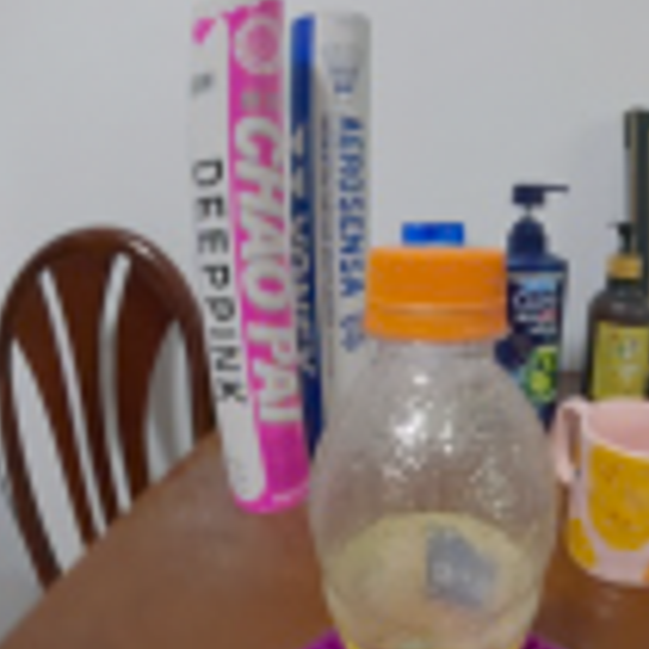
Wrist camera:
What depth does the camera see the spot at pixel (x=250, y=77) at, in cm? 33.9 cm
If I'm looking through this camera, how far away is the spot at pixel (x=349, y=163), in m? 0.424 m
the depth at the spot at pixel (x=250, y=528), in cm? 39.1 cm
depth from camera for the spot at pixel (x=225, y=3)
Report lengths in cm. 32.6 cm
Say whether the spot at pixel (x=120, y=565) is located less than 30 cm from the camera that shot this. no
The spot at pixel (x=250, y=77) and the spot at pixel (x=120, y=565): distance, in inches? 13.9 in
